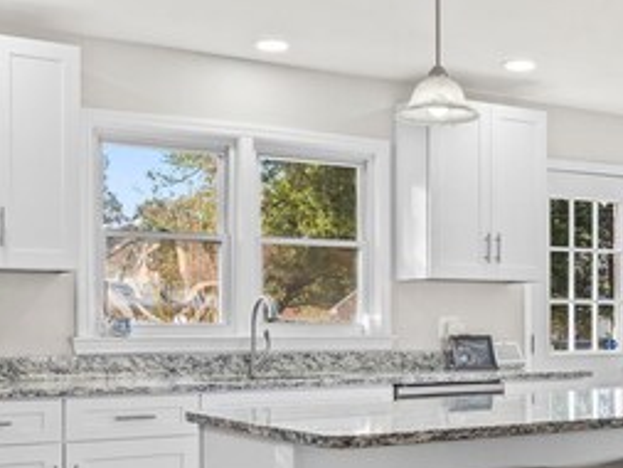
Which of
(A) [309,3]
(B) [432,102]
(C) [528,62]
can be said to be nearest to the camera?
(B) [432,102]

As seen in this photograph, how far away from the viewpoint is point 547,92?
19.0 feet

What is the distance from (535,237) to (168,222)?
1.92 metres

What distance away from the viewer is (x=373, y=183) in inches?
216

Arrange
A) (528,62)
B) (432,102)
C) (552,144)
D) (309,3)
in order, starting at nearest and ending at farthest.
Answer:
1. (432,102)
2. (309,3)
3. (528,62)
4. (552,144)

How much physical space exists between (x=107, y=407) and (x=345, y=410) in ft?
4.57

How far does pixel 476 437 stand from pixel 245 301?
8.90 feet

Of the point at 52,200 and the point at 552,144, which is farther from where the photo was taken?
the point at 552,144

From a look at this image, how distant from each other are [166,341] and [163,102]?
109 centimetres

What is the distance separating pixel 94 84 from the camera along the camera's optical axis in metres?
4.92

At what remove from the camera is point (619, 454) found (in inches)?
116

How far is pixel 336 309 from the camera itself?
5421mm

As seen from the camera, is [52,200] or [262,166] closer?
[52,200]

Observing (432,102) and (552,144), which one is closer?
(432,102)

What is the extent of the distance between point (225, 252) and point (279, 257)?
0.28 m

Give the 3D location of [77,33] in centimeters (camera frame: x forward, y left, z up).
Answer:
(485, 99, 85)

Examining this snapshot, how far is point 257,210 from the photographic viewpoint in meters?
5.21

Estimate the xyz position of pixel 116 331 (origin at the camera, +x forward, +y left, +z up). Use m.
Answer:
(4.89, 0.86, -0.44)

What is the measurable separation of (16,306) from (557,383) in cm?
263

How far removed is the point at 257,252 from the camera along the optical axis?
518 cm

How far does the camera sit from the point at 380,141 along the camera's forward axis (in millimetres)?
5500

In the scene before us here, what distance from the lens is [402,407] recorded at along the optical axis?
3201mm

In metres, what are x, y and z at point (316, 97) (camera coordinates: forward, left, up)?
(5.40, -0.03, 0.67)
